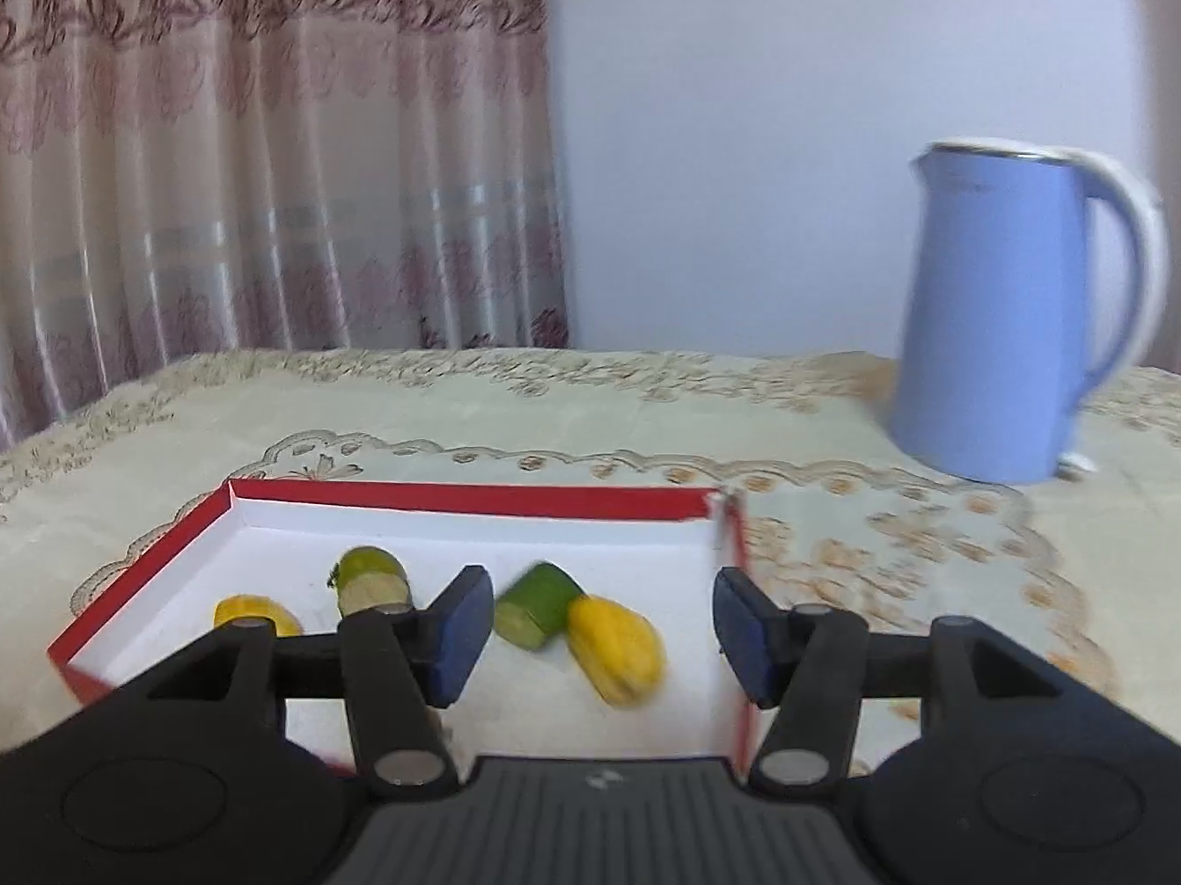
I need the width of the small yellow fruit at <614, 641>. [mm] 34
How far off is the blue kettle from whoever took this picture, in mm? 379
